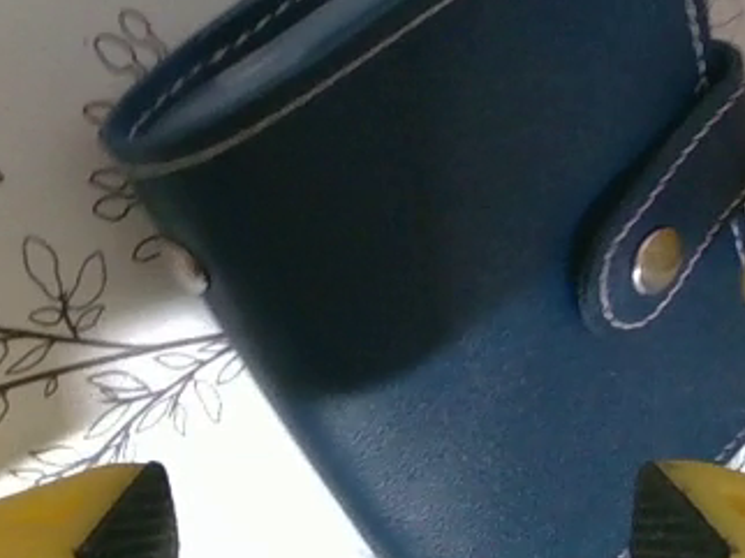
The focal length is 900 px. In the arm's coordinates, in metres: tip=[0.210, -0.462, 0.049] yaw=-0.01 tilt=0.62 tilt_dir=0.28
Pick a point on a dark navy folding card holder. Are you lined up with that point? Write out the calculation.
Dark navy folding card holder: pixel (459, 211)
Spot straight below the gripper: (331, 438)
Offset right in the image ≈ 0.017 m
Offset up in the image ≈ 0.025 m
Image right, in the arm's axes = (cos(yaw), sin(yaw)) = (cos(-0.01), sin(-0.01)) = (1.000, -0.010)
Image up, in the arm's axes = (-sin(yaw), cos(yaw)) = (0.010, 1.000)
Move = offset right × image right + offset up × image up = 0.017 × (1.000, -0.010) + 0.025 × (0.010, 1.000) = (0.017, 0.025) m
New position = tip + move = (0.210, -0.462) + (0.017, 0.025) = (0.227, -0.437) m
Distance to move = √(0.017² + 0.025²) = 0.030 m
Lined up (within 0.02 m)? 0.030 ≥ 0.02, so no
